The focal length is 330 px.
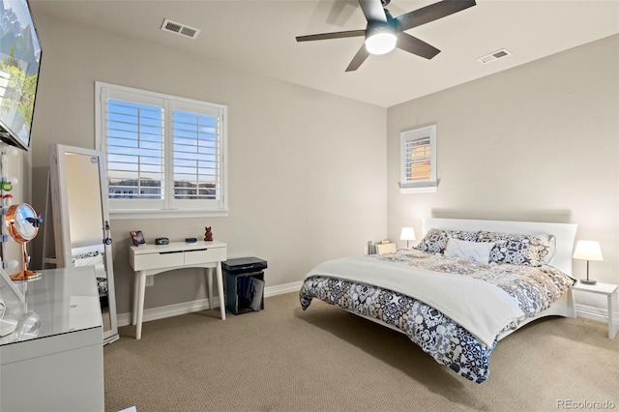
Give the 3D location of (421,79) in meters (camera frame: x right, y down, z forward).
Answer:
(1.47, -1.67, 4.34)

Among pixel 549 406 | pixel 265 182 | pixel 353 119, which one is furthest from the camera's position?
pixel 353 119

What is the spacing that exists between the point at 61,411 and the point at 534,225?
432 centimetres

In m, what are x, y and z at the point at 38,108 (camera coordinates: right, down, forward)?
(-2.39, -0.86, 2.90)

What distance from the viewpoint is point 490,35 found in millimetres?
3199

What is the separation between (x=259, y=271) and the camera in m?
3.75

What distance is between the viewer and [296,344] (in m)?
2.82

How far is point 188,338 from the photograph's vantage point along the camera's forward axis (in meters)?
2.96

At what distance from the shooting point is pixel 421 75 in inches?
166

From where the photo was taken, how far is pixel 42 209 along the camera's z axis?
9.40ft

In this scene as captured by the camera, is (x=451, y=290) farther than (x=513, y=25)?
No

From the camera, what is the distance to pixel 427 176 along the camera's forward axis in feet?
16.3

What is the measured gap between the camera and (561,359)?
8.31 ft

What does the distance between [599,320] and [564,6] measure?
3.01 m

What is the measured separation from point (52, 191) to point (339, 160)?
349cm

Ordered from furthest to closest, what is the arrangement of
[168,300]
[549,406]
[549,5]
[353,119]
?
[353,119], [168,300], [549,5], [549,406]

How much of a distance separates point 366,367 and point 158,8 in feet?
11.0

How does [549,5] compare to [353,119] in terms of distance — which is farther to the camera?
[353,119]

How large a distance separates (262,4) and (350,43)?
1.03 m

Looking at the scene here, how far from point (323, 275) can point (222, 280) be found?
50.2 inches

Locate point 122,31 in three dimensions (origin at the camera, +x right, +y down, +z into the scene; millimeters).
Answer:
(-1806, -1685, 3172)

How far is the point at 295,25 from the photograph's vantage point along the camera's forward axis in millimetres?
3012

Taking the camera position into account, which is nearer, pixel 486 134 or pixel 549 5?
pixel 549 5
